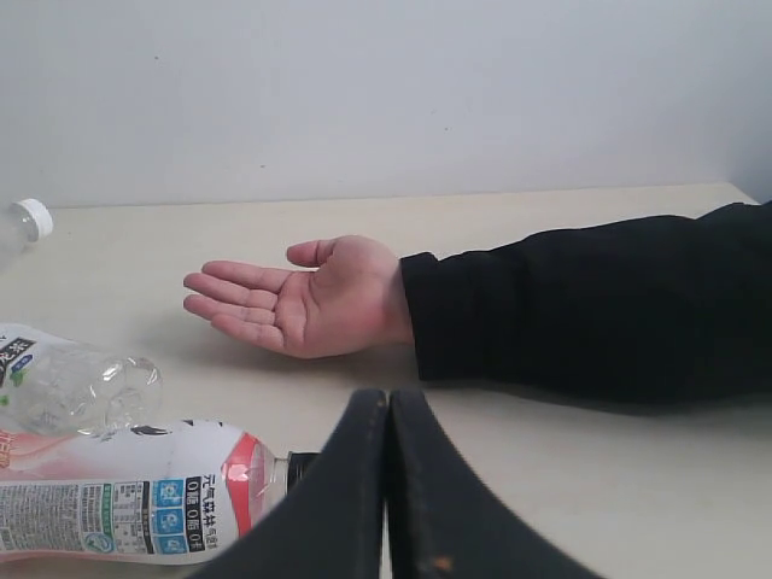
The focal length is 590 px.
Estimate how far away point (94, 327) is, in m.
0.489
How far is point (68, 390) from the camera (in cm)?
33.3
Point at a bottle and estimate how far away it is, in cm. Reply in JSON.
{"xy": [159, 495], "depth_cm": 24.7}
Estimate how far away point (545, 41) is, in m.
0.613
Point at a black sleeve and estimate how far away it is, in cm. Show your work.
Pixel: (649, 308)
Opposite edges: (585, 229), (607, 399)
Size in the image = sqrt((607 - 585)^2 + (399 - 229)^2) = 171 px
Real size: about 10.4 cm
Depth = focal length * real size / size in the image = 590 * 10.4 / 171 = 35.9 cm
